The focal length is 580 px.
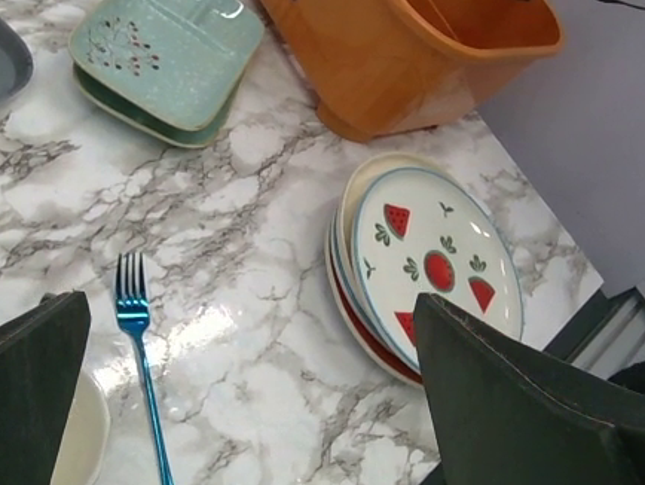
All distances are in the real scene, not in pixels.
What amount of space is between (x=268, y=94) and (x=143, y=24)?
14.6 cm

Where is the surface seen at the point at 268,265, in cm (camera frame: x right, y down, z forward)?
(-4.8, 2.0, 50.6)

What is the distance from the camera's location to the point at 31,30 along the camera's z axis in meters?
0.483

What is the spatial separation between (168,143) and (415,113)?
26.2cm

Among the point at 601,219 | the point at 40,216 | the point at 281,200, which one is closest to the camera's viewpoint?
the point at 40,216

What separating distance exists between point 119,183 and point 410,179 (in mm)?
265

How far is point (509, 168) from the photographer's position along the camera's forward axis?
0.798m

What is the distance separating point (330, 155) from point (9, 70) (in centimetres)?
31.5

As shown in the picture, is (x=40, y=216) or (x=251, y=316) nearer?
(x=40, y=216)

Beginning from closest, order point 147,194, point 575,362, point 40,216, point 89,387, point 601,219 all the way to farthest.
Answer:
point 89,387 < point 40,216 < point 147,194 < point 575,362 < point 601,219

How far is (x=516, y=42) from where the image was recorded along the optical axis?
69.0 centimetres

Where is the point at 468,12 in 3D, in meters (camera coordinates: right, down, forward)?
(0.183, -0.289, 0.742)

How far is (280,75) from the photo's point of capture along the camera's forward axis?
63.5 centimetres

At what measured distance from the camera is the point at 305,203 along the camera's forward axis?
564 mm

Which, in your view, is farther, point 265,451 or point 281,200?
point 281,200

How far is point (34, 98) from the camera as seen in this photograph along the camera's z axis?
454mm

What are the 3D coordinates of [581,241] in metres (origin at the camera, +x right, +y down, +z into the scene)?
(0.356, -0.001, 0.830)

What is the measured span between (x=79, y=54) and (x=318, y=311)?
0.955 ft

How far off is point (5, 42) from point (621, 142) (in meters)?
0.706

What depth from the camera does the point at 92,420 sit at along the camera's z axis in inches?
10.66

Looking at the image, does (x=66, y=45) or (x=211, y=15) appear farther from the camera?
(x=211, y=15)

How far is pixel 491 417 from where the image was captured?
0.101m

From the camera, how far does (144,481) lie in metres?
0.371
